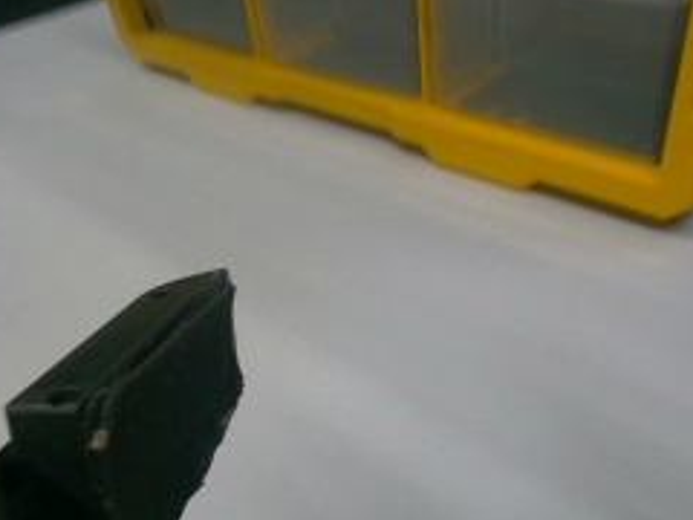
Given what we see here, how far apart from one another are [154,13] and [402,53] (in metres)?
0.212

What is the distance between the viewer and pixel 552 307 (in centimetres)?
22.5

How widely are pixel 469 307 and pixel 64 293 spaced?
16.4 centimetres

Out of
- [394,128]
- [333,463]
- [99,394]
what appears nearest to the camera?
[99,394]

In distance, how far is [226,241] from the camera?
0.287 meters

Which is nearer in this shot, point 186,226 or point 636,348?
point 636,348

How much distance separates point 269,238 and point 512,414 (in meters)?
0.139

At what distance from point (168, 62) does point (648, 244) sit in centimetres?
33.1

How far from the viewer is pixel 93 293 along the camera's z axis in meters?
0.269

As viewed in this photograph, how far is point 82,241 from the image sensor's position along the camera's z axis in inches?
11.83

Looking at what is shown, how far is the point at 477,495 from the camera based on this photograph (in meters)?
0.171

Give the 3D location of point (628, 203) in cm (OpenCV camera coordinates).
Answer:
(11.6, -2.3, 24.7)

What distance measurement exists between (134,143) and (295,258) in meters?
0.158

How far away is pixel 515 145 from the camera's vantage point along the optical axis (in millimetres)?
273

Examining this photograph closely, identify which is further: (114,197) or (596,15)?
(114,197)

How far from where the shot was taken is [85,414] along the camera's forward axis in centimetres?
6.5

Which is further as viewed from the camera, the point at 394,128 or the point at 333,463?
the point at 394,128

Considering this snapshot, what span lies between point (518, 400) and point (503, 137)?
132 millimetres

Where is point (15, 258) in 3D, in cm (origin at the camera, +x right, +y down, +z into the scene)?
(-14.3, 0.0, 29.6)

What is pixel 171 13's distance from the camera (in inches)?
16.73

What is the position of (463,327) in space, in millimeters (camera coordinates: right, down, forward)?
(43, 25, 224)

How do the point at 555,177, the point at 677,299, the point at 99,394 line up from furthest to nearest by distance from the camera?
the point at 555,177 > the point at 677,299 > the point at 99,394

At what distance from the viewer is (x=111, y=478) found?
6.7cm
